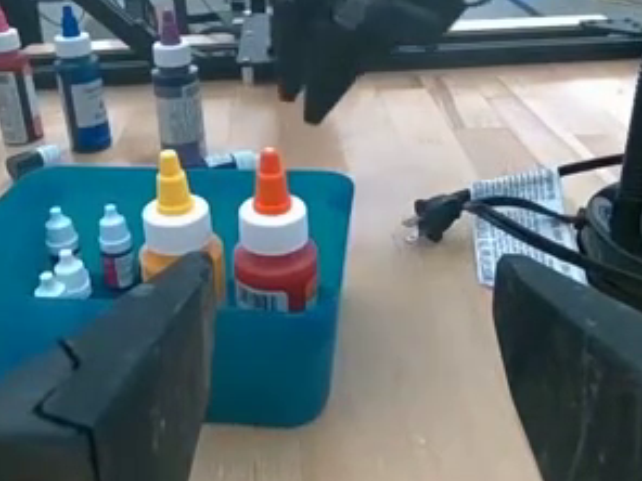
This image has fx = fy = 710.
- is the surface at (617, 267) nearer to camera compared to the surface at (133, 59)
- yep
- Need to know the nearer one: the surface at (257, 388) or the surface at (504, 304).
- the surface at (504, 304)
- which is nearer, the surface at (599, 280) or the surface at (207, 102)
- the surface at (599, 280)
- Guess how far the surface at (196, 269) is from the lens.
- 9.8 cm
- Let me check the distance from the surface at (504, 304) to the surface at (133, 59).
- 70.9 cm
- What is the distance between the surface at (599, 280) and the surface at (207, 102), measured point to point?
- 41.6 cm
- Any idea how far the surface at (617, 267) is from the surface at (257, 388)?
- 20.1 cm
